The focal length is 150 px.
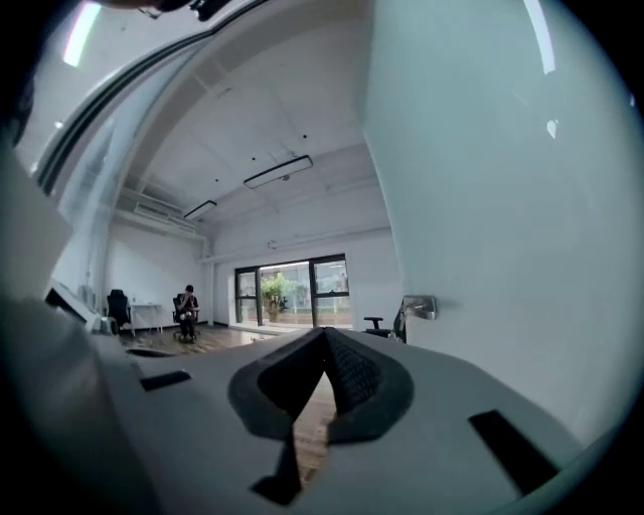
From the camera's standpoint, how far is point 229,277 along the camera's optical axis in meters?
4.289

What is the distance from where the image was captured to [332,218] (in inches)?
127.24

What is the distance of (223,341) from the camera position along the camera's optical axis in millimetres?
2746

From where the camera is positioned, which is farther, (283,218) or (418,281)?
(283,218)

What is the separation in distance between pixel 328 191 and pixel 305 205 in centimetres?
64.0

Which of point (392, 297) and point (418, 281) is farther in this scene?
point (392, 297)

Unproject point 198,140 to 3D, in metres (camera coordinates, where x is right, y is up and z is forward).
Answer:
(-1.993, 1.860, 1.683)

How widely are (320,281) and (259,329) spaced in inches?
83.45

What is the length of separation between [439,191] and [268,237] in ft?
12.591

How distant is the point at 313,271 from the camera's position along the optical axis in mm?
3636

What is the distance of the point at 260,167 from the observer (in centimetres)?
254.0

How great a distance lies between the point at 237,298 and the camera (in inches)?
170.80

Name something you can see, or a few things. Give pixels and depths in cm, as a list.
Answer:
- handle (418, 306): 43.2 cm

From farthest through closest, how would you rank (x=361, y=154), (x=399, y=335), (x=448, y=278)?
1. (x=361, y=154)
2. (x=399, y=335)
3. (x=448, y=278)

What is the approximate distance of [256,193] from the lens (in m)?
3.237

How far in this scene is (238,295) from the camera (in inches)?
171.75

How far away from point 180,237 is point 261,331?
12.804ft

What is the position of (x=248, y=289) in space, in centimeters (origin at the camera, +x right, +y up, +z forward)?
(-224.8, -103.1, 428.2)
